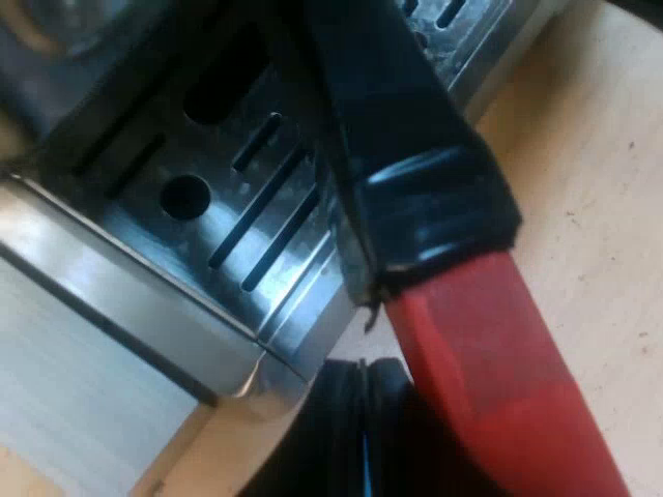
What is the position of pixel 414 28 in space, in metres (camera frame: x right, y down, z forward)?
(0.031, -0.099, 0.265)

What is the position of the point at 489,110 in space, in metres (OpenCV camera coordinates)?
(0.076, -0.079, 0.322)

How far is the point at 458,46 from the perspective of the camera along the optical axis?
26.4cm

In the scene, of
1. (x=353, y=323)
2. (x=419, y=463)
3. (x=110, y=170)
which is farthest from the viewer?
(x=353, y=323)

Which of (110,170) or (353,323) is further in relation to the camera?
(353,323)

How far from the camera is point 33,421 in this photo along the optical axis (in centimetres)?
21.9

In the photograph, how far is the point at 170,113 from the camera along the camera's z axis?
0.247 meters

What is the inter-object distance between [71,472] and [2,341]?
0.174ft

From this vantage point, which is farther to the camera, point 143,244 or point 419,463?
point 143,244

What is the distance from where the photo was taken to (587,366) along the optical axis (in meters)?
0.291

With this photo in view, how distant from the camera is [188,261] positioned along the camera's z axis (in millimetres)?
231

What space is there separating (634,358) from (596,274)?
42 mm

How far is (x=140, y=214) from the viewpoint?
235mm

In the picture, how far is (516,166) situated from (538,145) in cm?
1.7

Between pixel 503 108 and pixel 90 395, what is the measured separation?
9.27 inches

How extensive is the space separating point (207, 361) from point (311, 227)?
0.206 feet

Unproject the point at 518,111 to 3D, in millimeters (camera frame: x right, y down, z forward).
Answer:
(91, -78, 323)

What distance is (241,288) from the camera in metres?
0.230

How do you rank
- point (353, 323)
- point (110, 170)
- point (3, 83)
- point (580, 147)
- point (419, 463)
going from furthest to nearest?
1. point (580, 147)
2. point (353, 323)
3. point (110, 170)
4. point (3, 83)
5. point (419, 463)

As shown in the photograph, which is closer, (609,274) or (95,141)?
(95,141)

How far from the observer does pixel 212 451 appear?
269 mm

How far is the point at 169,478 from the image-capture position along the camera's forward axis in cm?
26.5

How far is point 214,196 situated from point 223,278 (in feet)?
0.106
